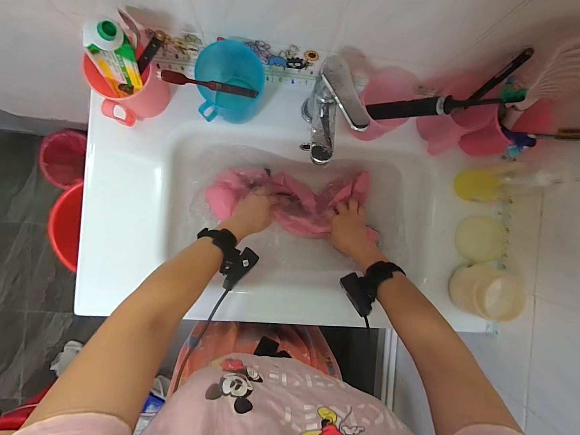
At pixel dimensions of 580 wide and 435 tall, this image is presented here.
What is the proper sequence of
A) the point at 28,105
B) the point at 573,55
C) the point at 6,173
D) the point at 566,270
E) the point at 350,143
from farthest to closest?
the point at 6,173, the point at 28,105, the point at 350,143, the point at 566,270, the point at 573,55

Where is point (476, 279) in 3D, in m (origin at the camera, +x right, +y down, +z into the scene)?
(0.336, 0.112, 0.480)

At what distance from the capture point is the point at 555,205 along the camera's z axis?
43.4 cm

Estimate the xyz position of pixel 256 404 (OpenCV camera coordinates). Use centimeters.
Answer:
(-3.0, 16.7, 23.9)

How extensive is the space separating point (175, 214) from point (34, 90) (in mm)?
823

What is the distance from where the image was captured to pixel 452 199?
1.697 ft

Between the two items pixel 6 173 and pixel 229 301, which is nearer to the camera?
pixel 229 301

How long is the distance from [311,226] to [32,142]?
1317 millimetres

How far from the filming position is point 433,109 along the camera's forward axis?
371 millimetres

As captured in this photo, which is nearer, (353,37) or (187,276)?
(187,276)

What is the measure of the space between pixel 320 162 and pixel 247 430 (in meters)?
0.326

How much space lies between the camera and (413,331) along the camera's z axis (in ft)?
1.184

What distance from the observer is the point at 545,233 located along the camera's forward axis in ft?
1.478

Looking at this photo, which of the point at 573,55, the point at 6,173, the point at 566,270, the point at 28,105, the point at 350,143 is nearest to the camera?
the point at 573,55

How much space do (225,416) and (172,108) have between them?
47.2 centimetres

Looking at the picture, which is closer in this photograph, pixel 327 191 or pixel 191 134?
pixel 191 134

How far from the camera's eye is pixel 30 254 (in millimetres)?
1229

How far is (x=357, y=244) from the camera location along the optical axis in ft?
1.599

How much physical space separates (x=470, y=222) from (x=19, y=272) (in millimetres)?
1767

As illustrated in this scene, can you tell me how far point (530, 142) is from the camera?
380 millimetres

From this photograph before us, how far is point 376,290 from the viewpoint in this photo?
1.444 ft

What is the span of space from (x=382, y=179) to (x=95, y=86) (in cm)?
55.6

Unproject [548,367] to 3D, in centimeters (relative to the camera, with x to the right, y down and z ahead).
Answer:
(42.1, 24.4, 43.5)
